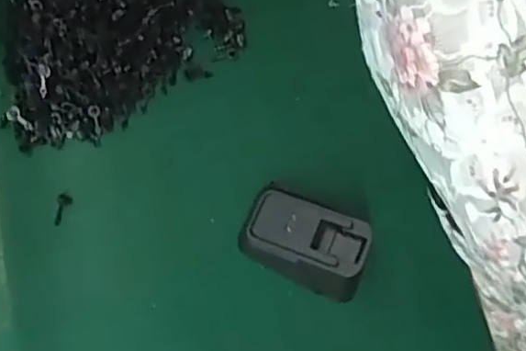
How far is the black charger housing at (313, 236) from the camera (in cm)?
32.7
